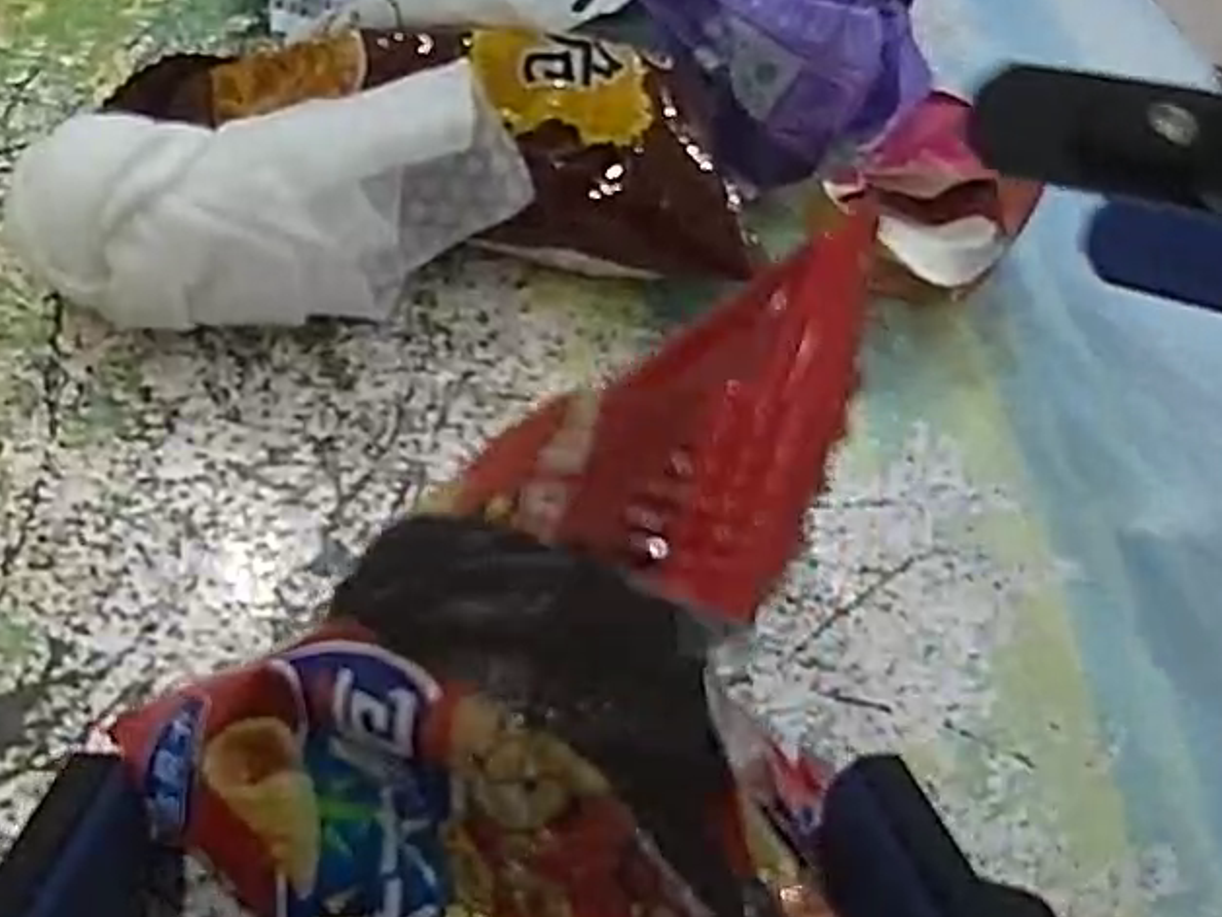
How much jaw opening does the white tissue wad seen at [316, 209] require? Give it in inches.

The white tissue wad seen at [316, 209]: about 1.1 in.

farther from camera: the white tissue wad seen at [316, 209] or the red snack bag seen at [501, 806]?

The white tissue wad is deeper.

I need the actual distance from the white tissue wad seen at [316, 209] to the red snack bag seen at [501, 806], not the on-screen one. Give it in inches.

Around 3.6 in, point to point.

